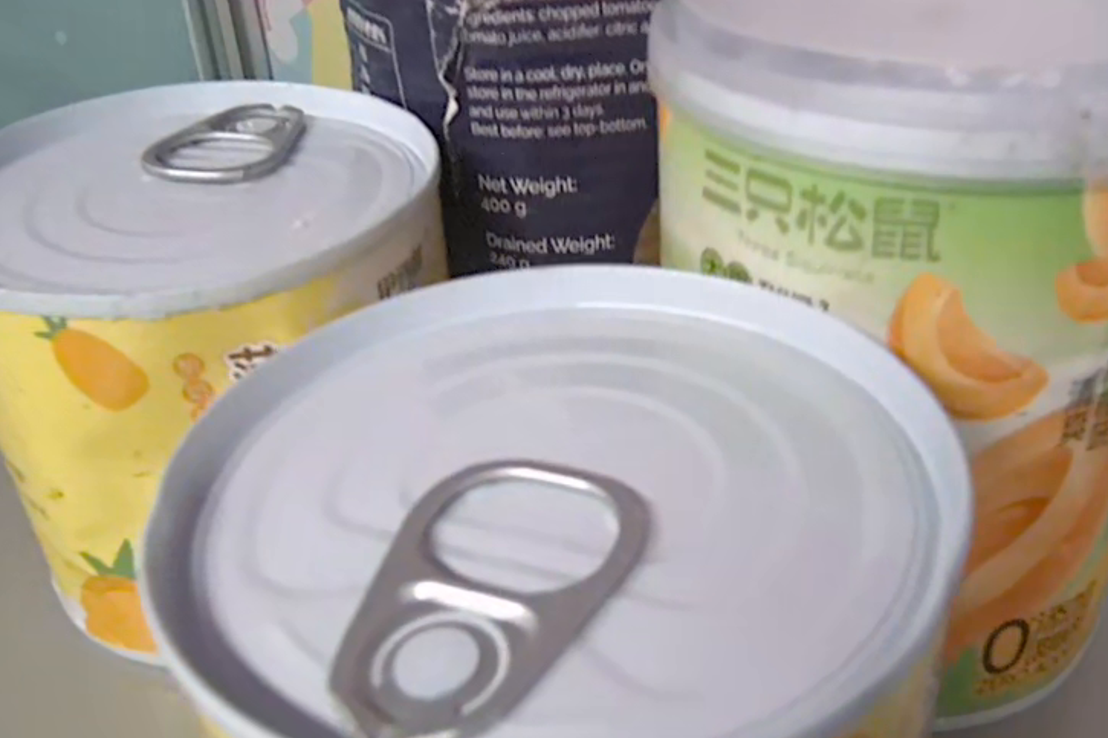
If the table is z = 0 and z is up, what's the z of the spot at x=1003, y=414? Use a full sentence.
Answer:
Measured up from the table, the spot at x=1003, y=414 is at 5.2 centimeters.
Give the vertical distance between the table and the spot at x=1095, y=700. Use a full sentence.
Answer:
The spot at x=1095, y=700 is 0.0 centimeters above the table.
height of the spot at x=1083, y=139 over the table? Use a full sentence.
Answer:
Measured up from the table, the spot at x=1083, y=139 is at 8.2 centimeters.
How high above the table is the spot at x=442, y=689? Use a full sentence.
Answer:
The spot at x=442, y=689 is 6.0 centimeters above the table.
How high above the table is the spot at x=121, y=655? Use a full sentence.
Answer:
The spot at x=121, y=655 is 0.0 centimeters above the table.
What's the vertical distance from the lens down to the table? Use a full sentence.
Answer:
The camera is 11.9 centimeters above the table.
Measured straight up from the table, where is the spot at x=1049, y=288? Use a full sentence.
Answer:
Relative to the table, the height of the spot at x=1049, y=288 is 6.7 centimeters.
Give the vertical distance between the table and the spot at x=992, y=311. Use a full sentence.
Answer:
Relative to the table, the height of the spot at x=992, y=311 is 6.4 centimeters.
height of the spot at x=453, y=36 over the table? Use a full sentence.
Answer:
Measured up from the table, the spot at x=453, y=36 is at 7.4 centimeters.
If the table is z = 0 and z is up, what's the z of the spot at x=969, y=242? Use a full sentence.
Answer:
Relative to the table, the height of the spot at x=969, y=242 is 7.2 centimeters.
